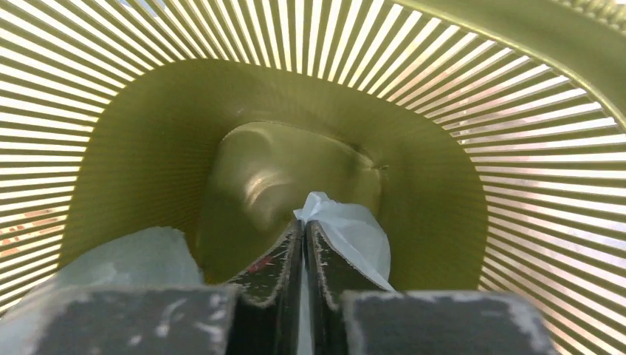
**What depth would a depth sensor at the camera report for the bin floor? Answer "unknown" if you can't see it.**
10.7 in

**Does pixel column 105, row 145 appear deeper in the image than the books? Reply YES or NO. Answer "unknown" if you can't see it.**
unknown

